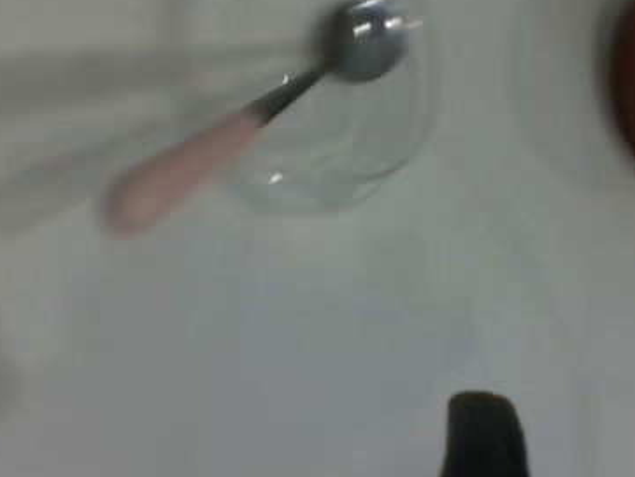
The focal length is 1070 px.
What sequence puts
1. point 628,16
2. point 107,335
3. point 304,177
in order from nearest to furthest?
1. point 107,335
2. point 304,177
3. point 628,16

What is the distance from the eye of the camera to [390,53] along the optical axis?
1.135 feet

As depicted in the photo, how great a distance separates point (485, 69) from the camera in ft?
1.232

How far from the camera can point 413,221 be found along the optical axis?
1.149 ft

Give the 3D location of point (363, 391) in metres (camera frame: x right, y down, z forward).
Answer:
(0.014, 0.048, 0.333)

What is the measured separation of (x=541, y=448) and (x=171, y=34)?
0.199m

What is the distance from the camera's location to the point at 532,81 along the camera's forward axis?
15.39 inches

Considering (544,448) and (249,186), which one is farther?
(544,448)

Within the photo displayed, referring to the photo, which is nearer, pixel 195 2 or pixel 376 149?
pixel 195 2

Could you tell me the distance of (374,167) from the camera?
340 millimetres

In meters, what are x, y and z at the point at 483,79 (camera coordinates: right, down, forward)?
(0.058, -0.056, 0.374)

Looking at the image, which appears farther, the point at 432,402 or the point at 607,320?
the point at 607,320

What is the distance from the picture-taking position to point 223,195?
305 millimetres

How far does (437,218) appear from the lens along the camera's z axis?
1.172 ft

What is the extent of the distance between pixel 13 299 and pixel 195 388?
57mm

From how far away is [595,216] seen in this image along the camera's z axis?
411 mm

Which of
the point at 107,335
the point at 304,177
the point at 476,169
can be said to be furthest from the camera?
the point at 476,169

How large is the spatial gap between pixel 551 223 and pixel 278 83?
5.15 inches

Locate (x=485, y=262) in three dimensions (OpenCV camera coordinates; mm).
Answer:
(58, 8, 370)

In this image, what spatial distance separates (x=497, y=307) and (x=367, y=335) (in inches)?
2.40

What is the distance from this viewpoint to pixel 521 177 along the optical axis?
1.262 feet

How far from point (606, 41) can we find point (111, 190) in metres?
0.226

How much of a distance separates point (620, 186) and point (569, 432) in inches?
3.94
